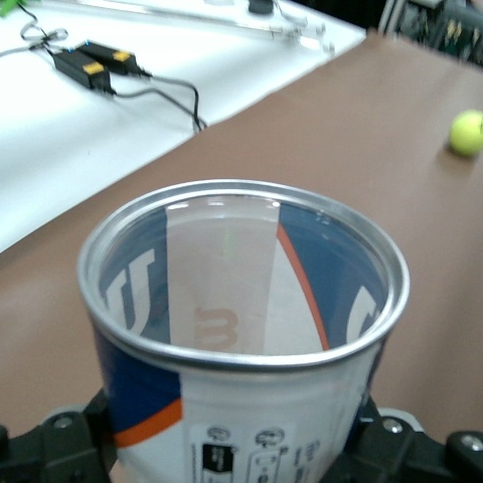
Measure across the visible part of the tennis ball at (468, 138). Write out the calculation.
Actual size ≈ 8.0 cm
Edge pixels: (466, 155), (474, 110)
Size in pixels = √((474 − 466)² + (155 − 110)²) = 46 px
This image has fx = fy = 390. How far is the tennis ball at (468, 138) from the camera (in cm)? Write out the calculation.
Distance from the camera = focal length × actual size / size in pixels = 390 × 8.0 / 46 = 67.8 cm
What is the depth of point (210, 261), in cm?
15.4
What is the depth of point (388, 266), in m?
0.127
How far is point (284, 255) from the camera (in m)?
0.153
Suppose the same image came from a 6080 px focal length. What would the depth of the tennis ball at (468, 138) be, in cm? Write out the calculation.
Distance from the camera = focal length × actual size / size in pixels = 6080 × 8.0 / 46 = 1057.4 cm
